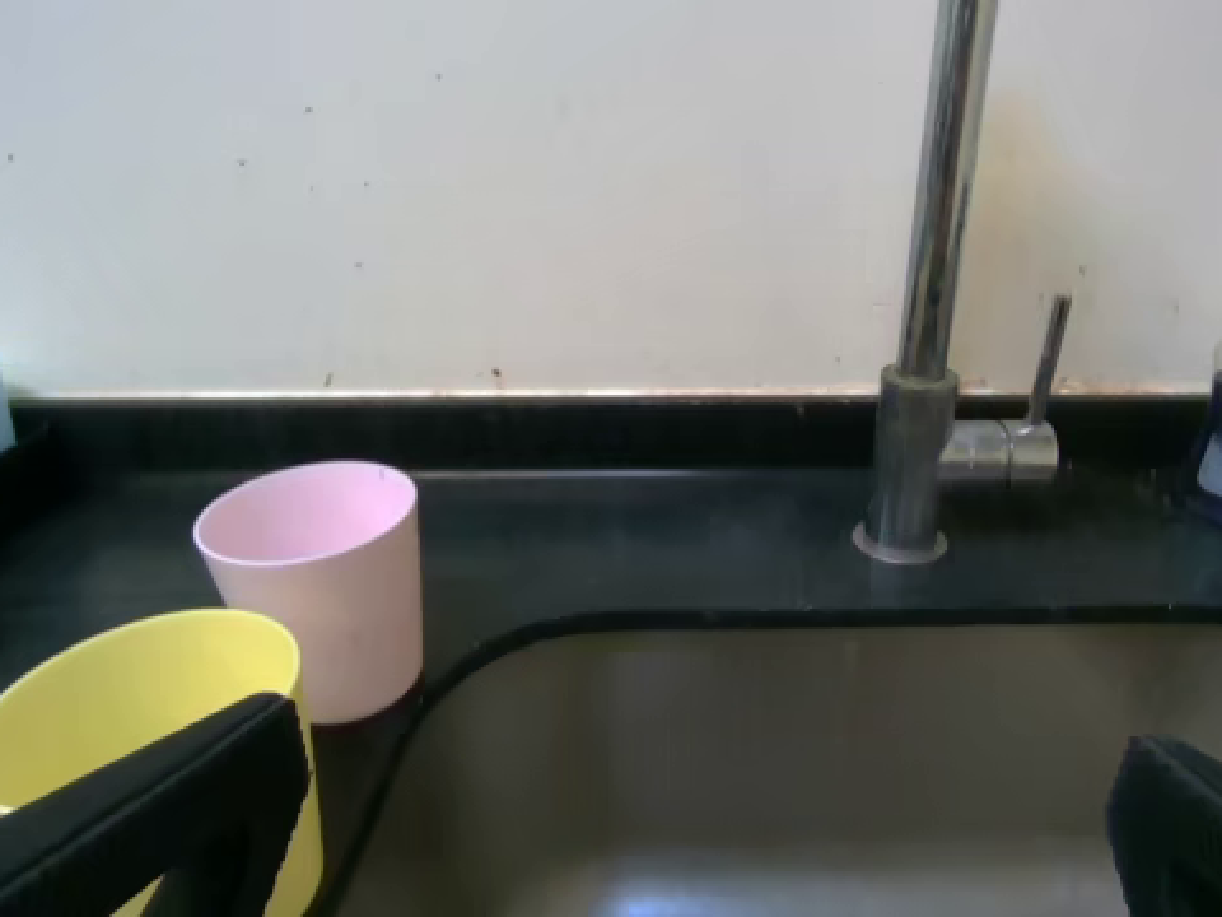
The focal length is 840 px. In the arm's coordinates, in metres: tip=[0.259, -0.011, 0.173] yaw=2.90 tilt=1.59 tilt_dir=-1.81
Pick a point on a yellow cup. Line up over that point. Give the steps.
Yellow cup: pixel (164, 671)
Going straight down, the gripper lands: below the image
Gap right in the image: about -0.170 m
Gap up in the image: about 0.121 m
Image right, in the arm's axes = (cos(yaw), sin(yaw)) = (cos(2.90), sin(2.90)) = (-0.971, 0.239)
Image up, in the arm's axes = (-sin(yaw), cos(yaw)) = (-0.239, -0.971)
Move = gap right * image right + gap up * image up = -0.170 * (-0.971, 0.239) + 0.121 * (-0.239, -0.971) = (0.136, -0.158) m
New position = tip + move = (0.259, -0.011) + (0.136, -0.158) = (0.395, -0.169) m
Length of the move = sqrt(0.136^2 + (-0.158)^2) = 0.208 m
Lined up before moving (within 0.02 m)? 0.208 >= 0.02, so no
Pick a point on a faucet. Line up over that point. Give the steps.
Faucet: pixel (933, 449)
Going straight down, the gripper lands: below the image
Gap right in the image: about 0.099 m
Gap up in the image: about 0.292 m
Image right, in the arm's axes = (cos(yaw), sin(yaw)) = (cos(2.90), sin(2.90)) = (-0.971, 0.239)
Image up, in the arm's axes = (-sin(yaw), cos(yaw)) = (-0.239, -0.971)
Move = gap right * image right + gap up * image up = 0.099 * (-0.971, 0.239) + 0.292 * (-0.239, -0.971) = (-0.166, -0.260) m
New position = tip + move = (0.259, -0.011) + (-0.166, -0.260) = (0.093, -0.271) m
Length of the move = sqrt((-0.166)^2 + (-0.260)^2) = 0.308 m
Lined up before moving (within 0.02 m)? 0.308 >= 0.02, so no
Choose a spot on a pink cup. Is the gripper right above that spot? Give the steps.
Pink cup: pixel (306, 536)
Going straight down, the gripper lands: below the image
Gap right in the image: about -0.166 m
Gap up in the image: about 0.205 m
Image right, in the arm's axes = (cos(yaw), sin(yaw)) = (cos(2.90), sin(2.90)) = (-0.971, 0.239)
Image up, in the arm's axes = (-sin(yaw), cos(yaw)) = (-0.239, -0.971)
Move = gap right * image right + gap up * image up = -0.166 * (-0.971, 0.239) + 0.205 * (-0.239, -0.971) = (0.112, -0.239) m
New position = tip + move = (0.259, -0.011) + (0.112, -0.239) = (0.371, -0.250) m
Length of the move = sqrt(0.112^2 + (-0.239)^2) = 0.264 m
Lined up (within 0.02 m)? 0.264 >= 0.02, so no
